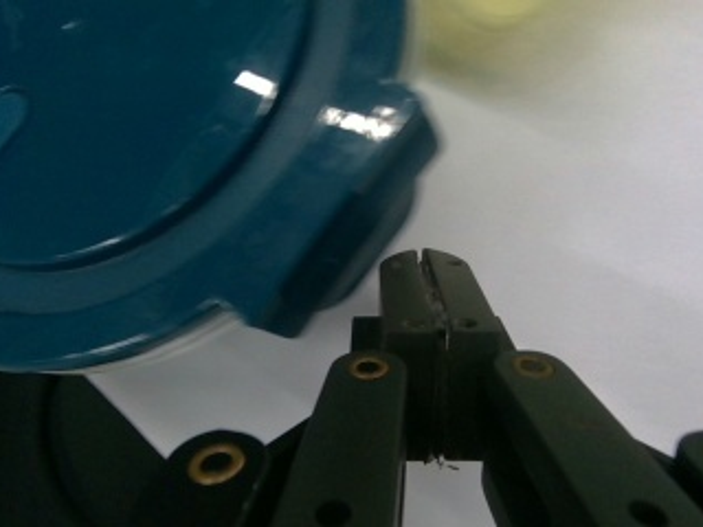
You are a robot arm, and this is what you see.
<question>In this picture, how far from the camera is point [157, 385]? A rough figure will do.</question>
<answer>Point [157, 385] sits 7 inches from the camera.</answer>
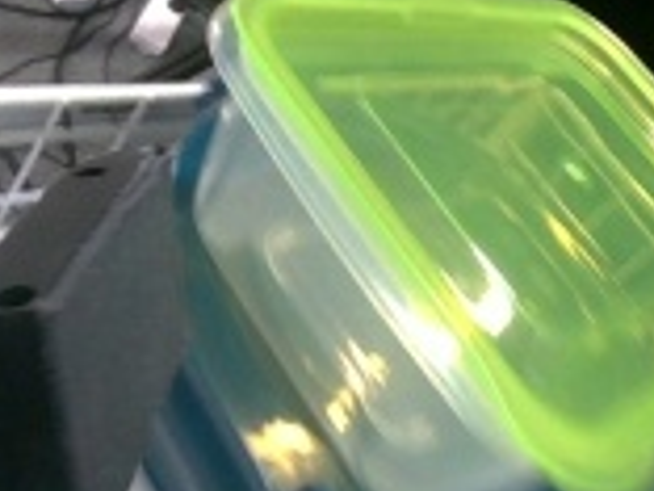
<question>In this picture, how far from the camera is point [127, 434]? A rough figure will do.</question>
<answer>Point [127, 434] sits 4 inches from the camera.</answer>
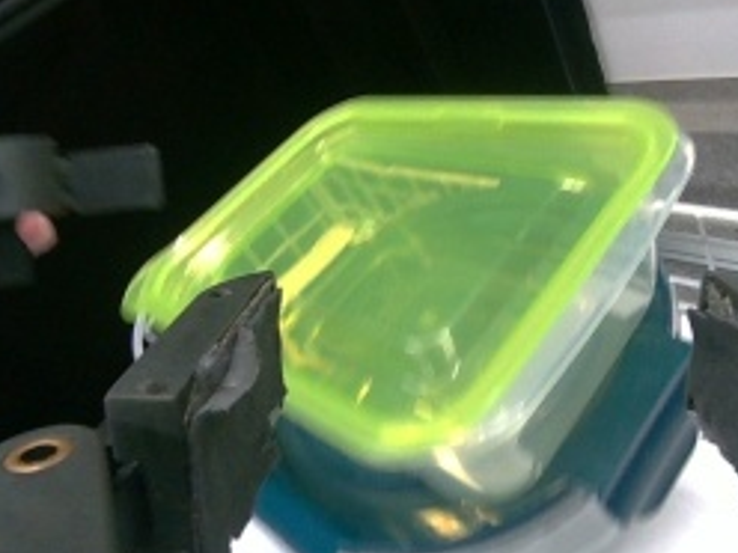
<question>In this picture, how far from the camera is point [281, 19]? A rough figure will do.</question>
<answer>Point [281, 19] sits 51 inches from the camera.</answer>
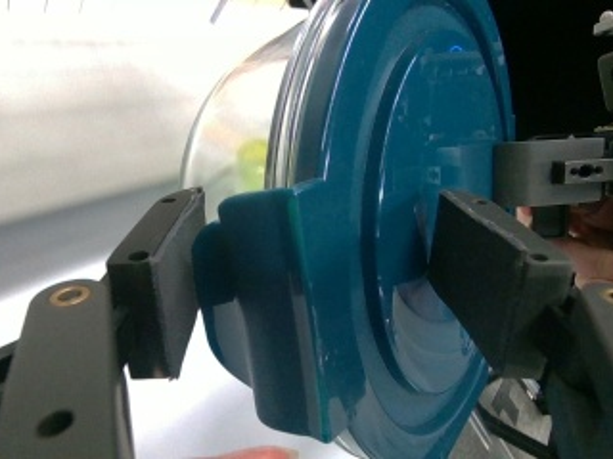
<question>In this picture, how far from the camera is point [453, 266]? A rough figure will do.</question>
<answer>Point [453, 266] sits 4 inches from the camera.</answer>
